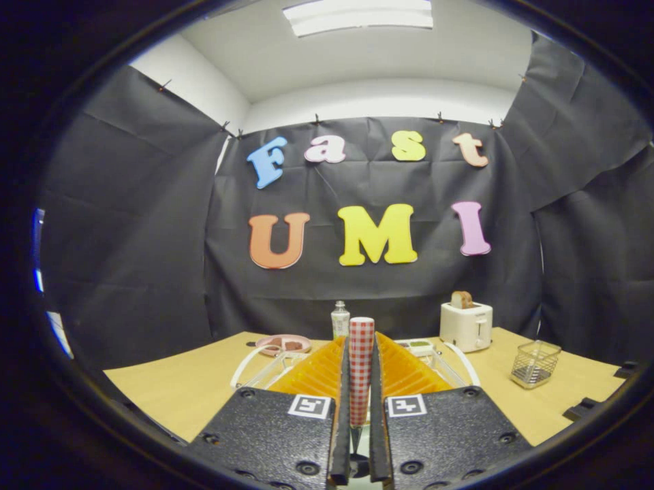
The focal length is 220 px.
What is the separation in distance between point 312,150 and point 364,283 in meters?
0.884

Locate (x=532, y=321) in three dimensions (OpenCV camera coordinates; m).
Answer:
(1.052, 0.470, 0.688)

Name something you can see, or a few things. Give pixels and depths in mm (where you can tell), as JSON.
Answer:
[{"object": "spoon", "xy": [360, 367]}, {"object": "desk", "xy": [193, 384]}, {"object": "white toaster", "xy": [465, 325], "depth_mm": 531}, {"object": "wire basket", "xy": [535, 363]}, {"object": "white dish rack", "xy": [240, 367]}, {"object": "small clear bottle", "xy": [339, 319]}]

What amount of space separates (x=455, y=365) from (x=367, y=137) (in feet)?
4.278

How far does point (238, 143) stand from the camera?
127.1 centimetres

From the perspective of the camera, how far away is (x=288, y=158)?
1.169 meters

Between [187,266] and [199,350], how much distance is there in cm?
49.4

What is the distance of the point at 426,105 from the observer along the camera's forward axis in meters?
1.133

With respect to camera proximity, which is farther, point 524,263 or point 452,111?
point 452,111

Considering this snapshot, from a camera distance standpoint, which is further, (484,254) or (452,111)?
(452,111)

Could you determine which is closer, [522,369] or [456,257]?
[522,369]

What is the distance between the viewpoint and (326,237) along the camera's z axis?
1.024 m

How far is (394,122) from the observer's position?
1107mm

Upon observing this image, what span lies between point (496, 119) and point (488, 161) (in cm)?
55.4

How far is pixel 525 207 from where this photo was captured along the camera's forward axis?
0.803 m

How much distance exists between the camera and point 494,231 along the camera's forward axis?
0.863 meters

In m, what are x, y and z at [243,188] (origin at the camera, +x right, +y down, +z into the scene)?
(-0.494, -0.368, 1.171)

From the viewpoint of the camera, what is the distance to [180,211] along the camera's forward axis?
36.35 inches
